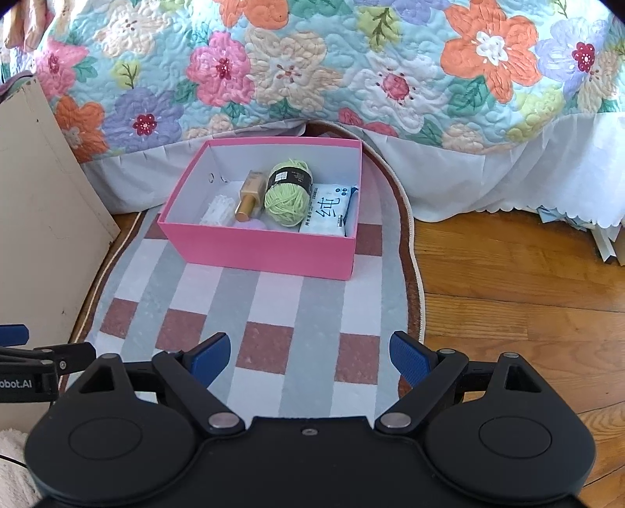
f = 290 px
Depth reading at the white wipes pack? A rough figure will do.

The range from the camera to the white wipes pack is 481 mm.

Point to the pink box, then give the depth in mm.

<266, 250>, 400 mm

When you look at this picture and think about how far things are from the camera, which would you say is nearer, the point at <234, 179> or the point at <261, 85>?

Depth-wise, of the point at <234, 179> and the point at <261, 85>, the nearer is the point at <261, 85>.

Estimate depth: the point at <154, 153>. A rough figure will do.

The distance from the camera to the point at <154, 153> is 491 mm.

